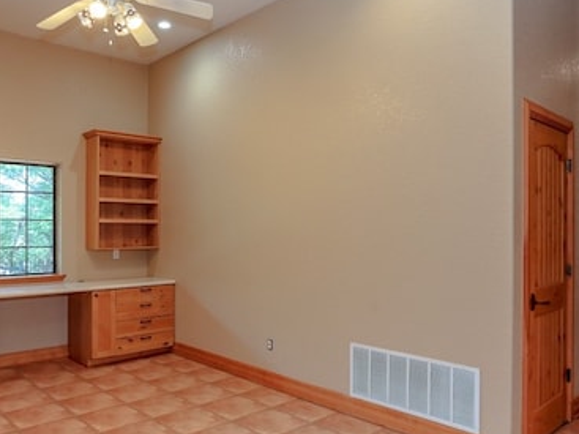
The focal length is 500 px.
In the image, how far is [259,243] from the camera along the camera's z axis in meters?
4.63

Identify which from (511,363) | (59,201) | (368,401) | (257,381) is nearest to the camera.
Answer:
(511,363)

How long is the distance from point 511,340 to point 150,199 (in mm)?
4237

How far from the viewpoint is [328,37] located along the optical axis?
4.08 metres

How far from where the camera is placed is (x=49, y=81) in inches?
208

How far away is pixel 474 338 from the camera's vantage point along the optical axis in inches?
125

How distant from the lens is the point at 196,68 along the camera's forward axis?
542 centimetres

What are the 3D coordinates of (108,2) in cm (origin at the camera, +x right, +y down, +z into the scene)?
(-112, -132, 305)

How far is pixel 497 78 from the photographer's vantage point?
313 cm

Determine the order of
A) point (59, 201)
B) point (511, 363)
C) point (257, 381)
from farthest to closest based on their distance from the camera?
point (59, 201) > point (257, 381) > point (511, 363)

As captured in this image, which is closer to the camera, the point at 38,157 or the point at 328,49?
the point at 328,49

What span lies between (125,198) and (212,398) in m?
2.75

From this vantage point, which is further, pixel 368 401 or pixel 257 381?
pixel 257 381

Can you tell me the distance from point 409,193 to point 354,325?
1.08m

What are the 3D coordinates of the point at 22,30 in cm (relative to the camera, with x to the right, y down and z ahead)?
(-271, -188, 494)

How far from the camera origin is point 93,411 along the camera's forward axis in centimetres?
368

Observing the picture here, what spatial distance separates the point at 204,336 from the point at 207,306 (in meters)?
0.32

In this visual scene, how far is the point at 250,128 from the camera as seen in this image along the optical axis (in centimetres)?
476

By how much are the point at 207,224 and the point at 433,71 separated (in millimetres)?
2751

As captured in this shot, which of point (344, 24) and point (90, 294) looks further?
point (90, 294)

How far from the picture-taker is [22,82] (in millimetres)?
5076

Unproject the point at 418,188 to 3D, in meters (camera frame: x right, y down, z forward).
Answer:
(0.87, -0.19, 3.47)

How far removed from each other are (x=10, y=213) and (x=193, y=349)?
7.99 feet
